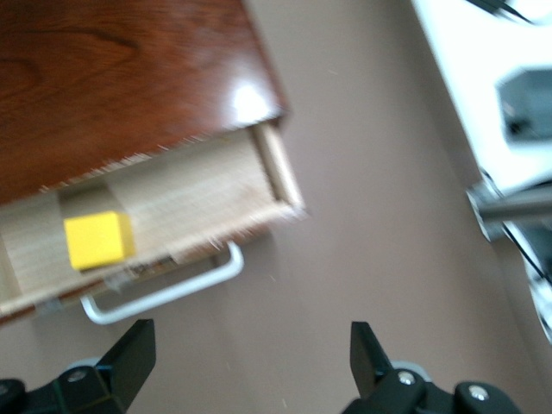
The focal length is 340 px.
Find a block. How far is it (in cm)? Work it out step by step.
Location: (99, 241)
Endpoints: (68, 245), (132, 234)
Span in pixels = √((132 - 68)² + (245 - 234)²) = 65 px
Actual span ≈ 6.3 cm
Distance from the camera = focal length × actual span / span in pixels = 340 × 6.3 / 65 = 33.0 cm
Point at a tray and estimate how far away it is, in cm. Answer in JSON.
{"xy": [208, 194], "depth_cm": 39.8}
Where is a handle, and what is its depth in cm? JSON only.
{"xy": [173, 289], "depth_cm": 49.8}
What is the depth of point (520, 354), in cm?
56.9
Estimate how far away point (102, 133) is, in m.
0.30
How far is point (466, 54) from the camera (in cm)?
54.3
